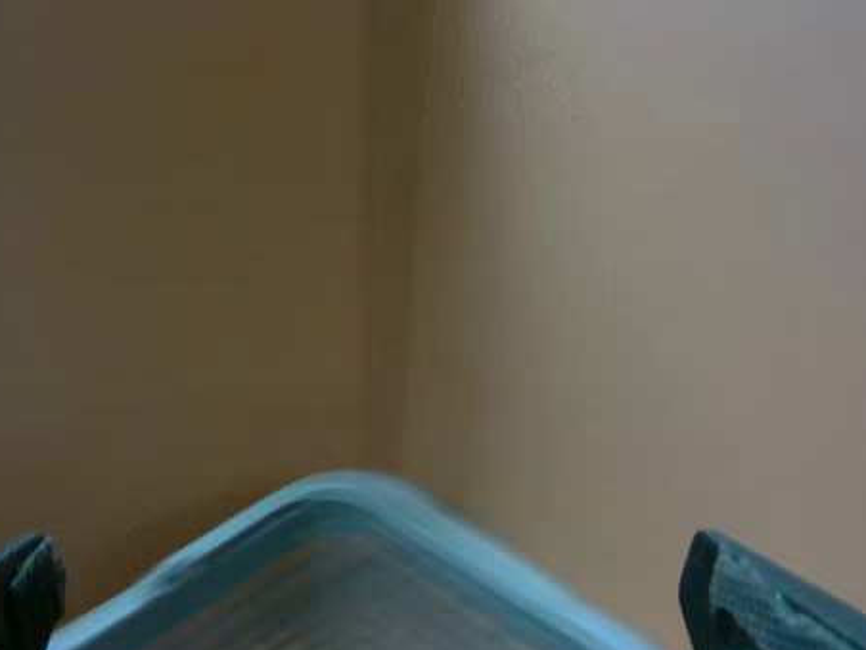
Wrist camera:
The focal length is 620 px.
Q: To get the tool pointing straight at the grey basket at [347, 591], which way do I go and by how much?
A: 2.0 cm left, then 32.3 cm down
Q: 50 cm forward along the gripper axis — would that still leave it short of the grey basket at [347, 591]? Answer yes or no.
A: no
